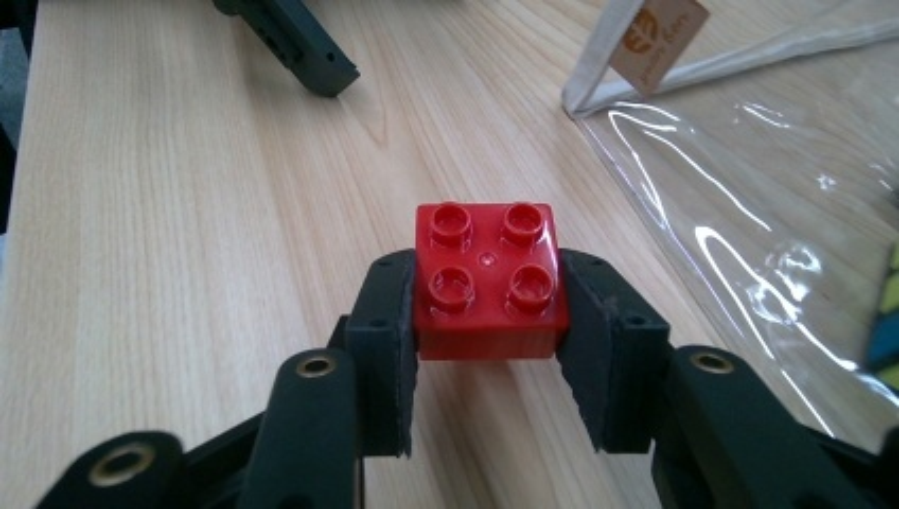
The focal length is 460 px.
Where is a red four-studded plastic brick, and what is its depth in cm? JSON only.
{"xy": [490, 304], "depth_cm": 8.8}
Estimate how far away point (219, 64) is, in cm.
19.8
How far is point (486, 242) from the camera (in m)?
0.096
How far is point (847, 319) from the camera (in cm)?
13.3
